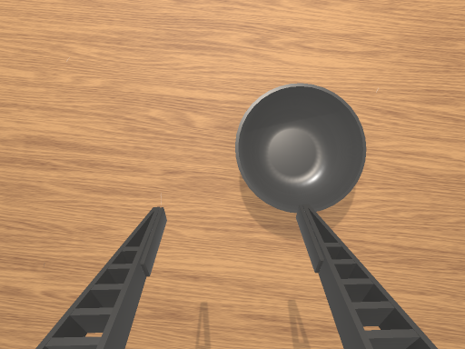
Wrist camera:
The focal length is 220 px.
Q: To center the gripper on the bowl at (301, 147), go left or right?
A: right
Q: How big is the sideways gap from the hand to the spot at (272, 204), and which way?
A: right by 1.5 in
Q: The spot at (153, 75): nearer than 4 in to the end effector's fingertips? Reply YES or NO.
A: NO
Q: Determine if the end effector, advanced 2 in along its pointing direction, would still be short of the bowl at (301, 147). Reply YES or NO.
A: YES
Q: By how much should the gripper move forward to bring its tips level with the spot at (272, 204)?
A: 2.2 in
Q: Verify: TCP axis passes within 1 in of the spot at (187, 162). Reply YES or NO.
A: NO
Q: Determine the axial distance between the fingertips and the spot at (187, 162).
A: 4.3 in
